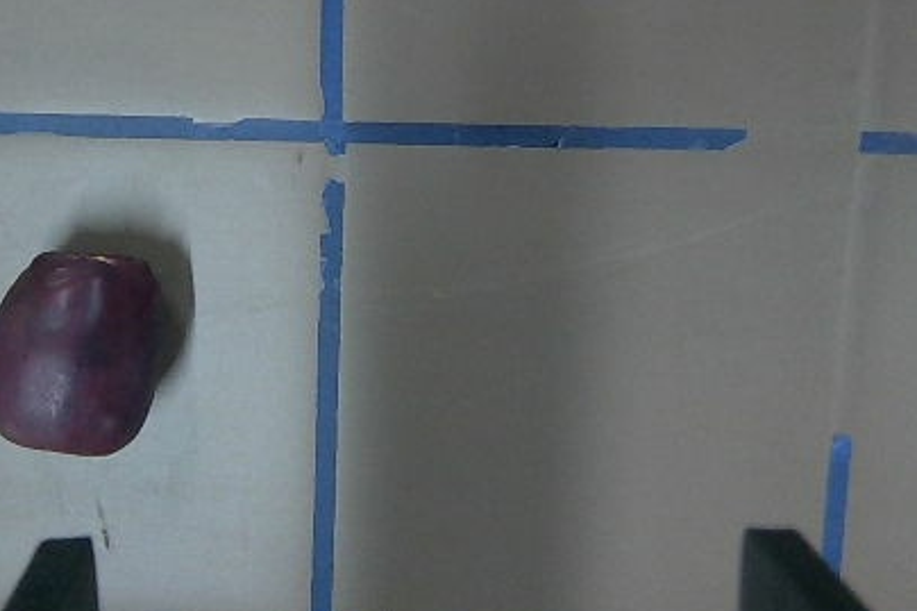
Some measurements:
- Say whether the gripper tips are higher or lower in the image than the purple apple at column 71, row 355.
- Lower.
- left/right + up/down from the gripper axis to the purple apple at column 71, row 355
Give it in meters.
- 0.119 m to the left and 0.044 m down.
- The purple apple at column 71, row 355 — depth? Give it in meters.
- 0.425 m.
